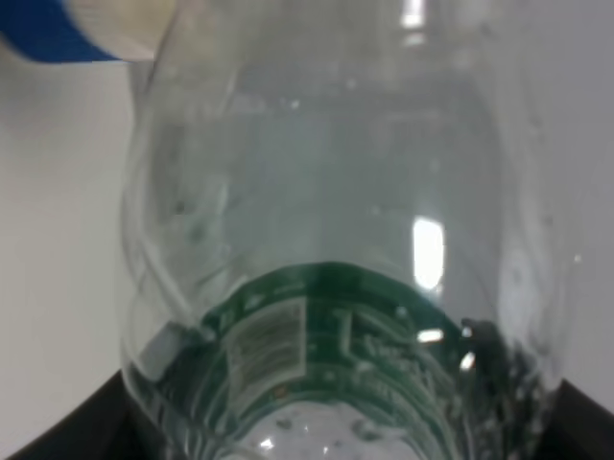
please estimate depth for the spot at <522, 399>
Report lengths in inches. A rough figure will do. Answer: About 3 inches.
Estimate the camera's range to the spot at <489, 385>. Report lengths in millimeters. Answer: It's roughly 98 millimeters from the lens.
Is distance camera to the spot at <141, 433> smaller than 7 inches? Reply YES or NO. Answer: YES
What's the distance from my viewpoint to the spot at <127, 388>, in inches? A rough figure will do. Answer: It's 4 inches away.
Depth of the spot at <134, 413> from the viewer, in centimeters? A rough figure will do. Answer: Looks like 9 centimeters.
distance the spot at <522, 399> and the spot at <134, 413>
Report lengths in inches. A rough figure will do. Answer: I get 2 inches.
